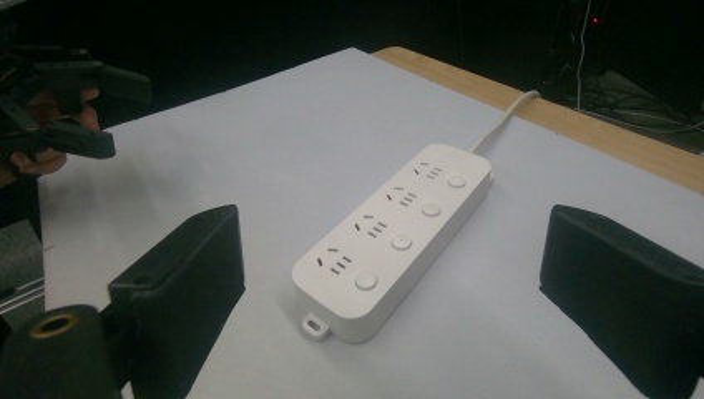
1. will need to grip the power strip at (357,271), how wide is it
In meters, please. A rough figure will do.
My estimate is 0.07 meters.
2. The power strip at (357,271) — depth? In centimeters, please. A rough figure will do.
I'd estimate 24 centimeters.
